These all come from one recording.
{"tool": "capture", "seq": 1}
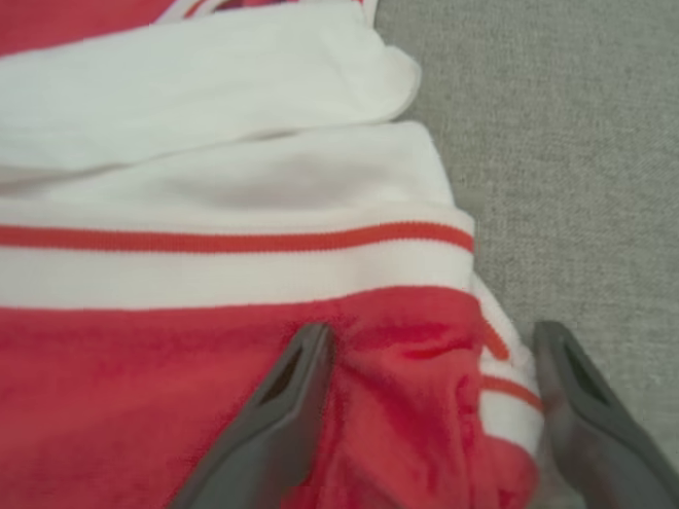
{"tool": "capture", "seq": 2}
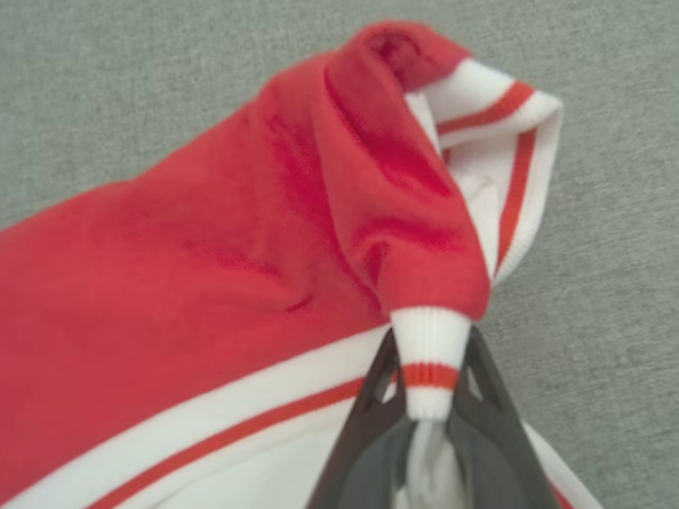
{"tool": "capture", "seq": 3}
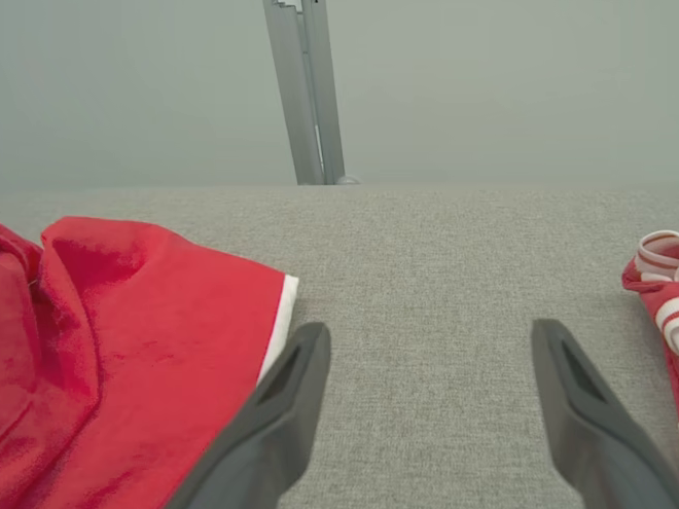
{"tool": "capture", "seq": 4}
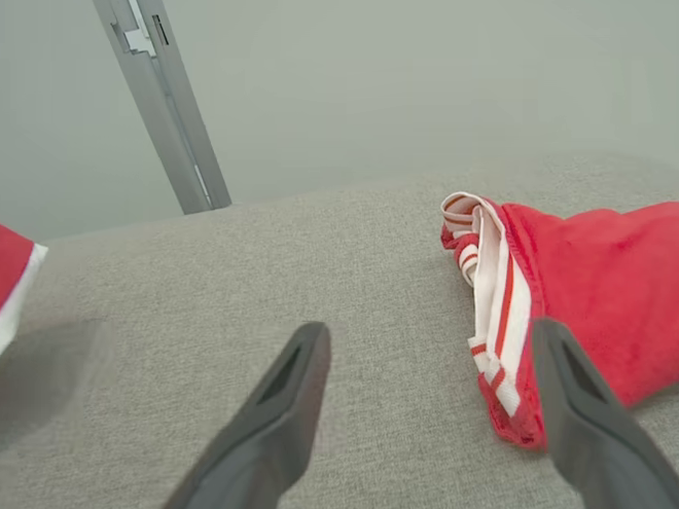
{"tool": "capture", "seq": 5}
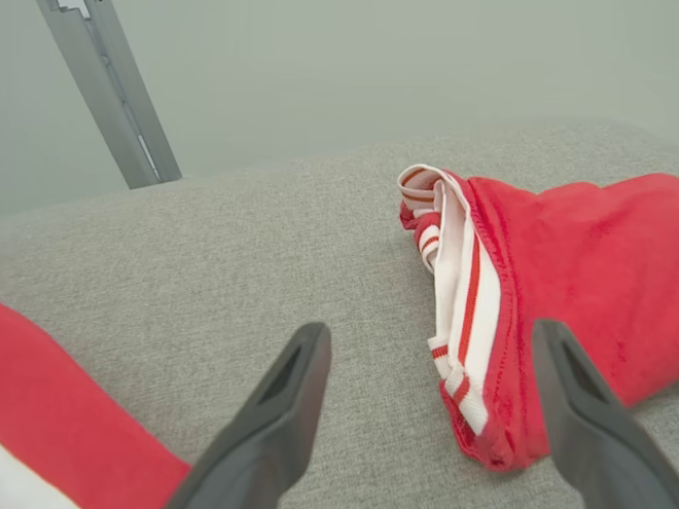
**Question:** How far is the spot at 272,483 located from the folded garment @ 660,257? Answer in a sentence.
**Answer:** In the real scene, the spot at 272,483 and the folded garment @ 660,257 are separated by 17.8cm, point to point.

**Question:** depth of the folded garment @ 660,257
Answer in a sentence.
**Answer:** The camera sees the folded garment @ 660,257 at a depth of 18.5cm.

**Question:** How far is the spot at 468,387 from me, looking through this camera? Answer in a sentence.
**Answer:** The z-distance from the camera to the spot at 468,387 is 15.5cm.

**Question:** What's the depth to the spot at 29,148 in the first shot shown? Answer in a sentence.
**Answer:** The spot at 29,148 in the first shot shown sits 11.0cm from the camera.

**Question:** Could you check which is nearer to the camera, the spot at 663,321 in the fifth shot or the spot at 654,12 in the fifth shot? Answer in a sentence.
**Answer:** The spot at 663,321 in the fifth shot and the spot at 654,12 in the fifth shot differ in depth, and the closer of them is the spot at 663,321 in the fifth shot.

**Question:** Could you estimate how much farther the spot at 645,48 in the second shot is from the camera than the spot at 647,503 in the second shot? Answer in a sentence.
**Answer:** Taking the spot at 647,503 in the second shot as the reference, the spot at 645,48 in the second shot is farther away by 3.7cm.

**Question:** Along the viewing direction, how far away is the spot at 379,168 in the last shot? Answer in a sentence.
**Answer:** The distance between the lens and the spot at 379,168 in the last shot is 37.9cm.

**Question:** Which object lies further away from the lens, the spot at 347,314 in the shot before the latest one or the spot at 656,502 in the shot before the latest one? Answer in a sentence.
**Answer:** Checking the spot at 347,314 in the shot before the latest one against the spot at 656,502 in the shot before the latest one, the farther from the camera turns out to be the spot at 347,314 in the shot before the latest one.

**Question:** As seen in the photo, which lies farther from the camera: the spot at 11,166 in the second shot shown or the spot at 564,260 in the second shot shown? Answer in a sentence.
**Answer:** Between the spot at 11,166 in the second shot shown and the spot at 564,260 in the second shot shown, the greater distance from the camera belongs to the spot at 11,166 in the second shot shown.

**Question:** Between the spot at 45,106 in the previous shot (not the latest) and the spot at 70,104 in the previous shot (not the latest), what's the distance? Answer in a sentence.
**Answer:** The segment joining the spot at 45,106 in the previous shot (not the latest) and the spot at 70,104 in the previous shot (not the latest) has a length of 3.2cm.

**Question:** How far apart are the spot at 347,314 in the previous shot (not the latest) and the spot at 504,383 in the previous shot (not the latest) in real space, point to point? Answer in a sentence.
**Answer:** The vector from the spot at 347,314 in the previous shot (not the latest) to the spot at 504,383 in the previous shot (not the latest) has a length of 11.7cm.

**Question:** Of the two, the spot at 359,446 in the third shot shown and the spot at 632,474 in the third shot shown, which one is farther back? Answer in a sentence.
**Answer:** Out of the spot at 359,446 in the third shot shown and the spot at 632,474 in the third shot shown, the one further from the camera is the spot at 359,446 in the third shot shown.

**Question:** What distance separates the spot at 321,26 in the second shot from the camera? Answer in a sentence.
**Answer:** The camera depth at the spot at 321,26 in the second shot is 16.5cm.

